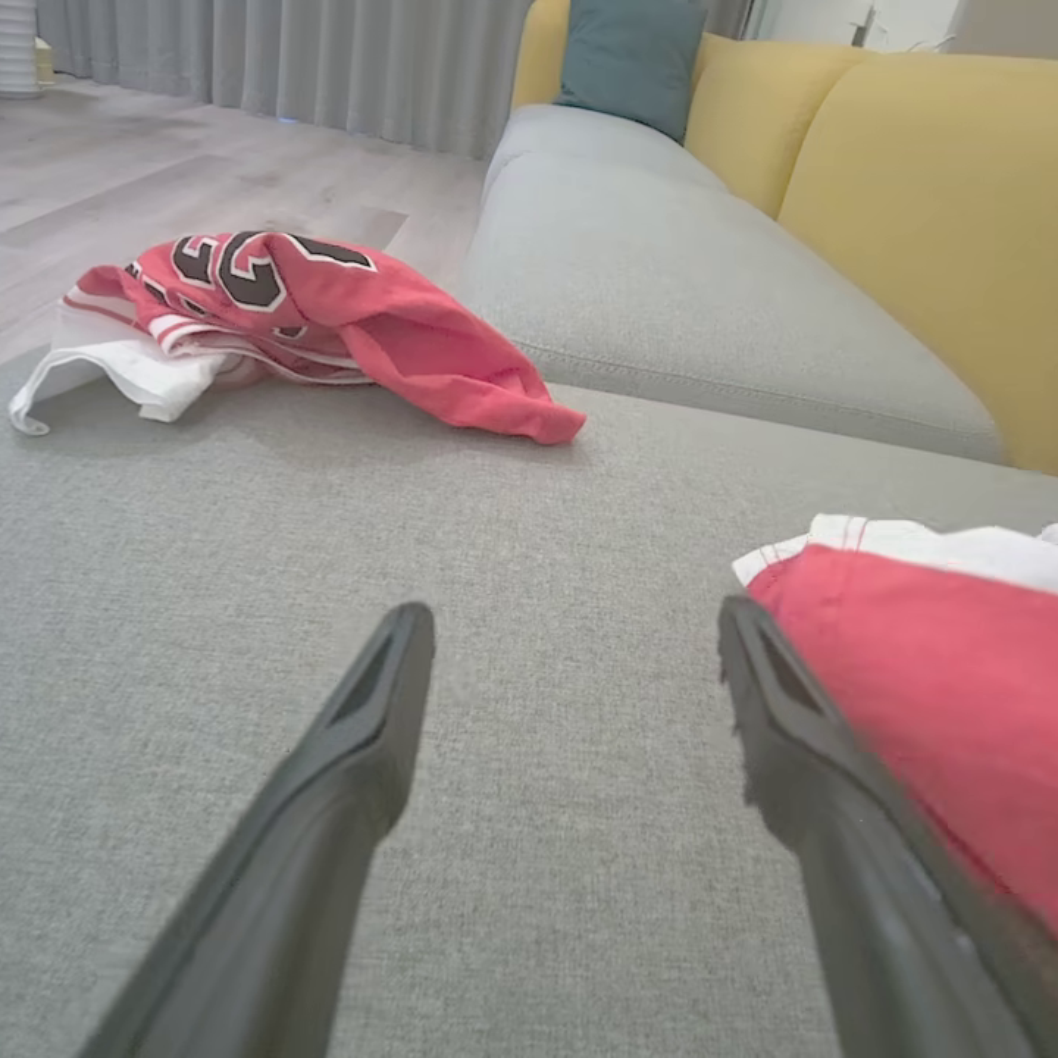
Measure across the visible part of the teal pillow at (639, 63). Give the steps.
Actual size ≈ 43.2 cm
Endpoints: (566, 52), (691, 72)
Size in pixels = sqrt((691 - 566)^2 + (72 - 52)^2) = 127 px
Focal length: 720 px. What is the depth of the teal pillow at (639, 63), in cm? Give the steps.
Distance from the camera = focal length * actual size / size in pixels = 720 * 43.2 / 127 = 244.9 cm
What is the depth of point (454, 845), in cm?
19.0
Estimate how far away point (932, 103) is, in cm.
102.3
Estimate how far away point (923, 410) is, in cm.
67.4
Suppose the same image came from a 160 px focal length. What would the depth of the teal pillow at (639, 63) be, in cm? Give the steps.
Distance from the camera = focal length * actual size / size in pixels = 160 * 43.2 / 127 = 54.4 cm
